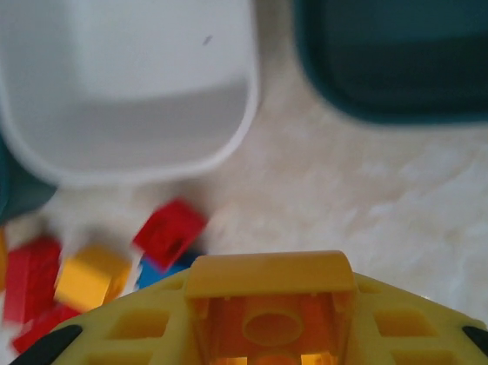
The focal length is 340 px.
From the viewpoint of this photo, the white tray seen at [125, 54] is two hundred fifty-nine millimetres away.
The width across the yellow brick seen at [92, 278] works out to forty-seven millimetres.
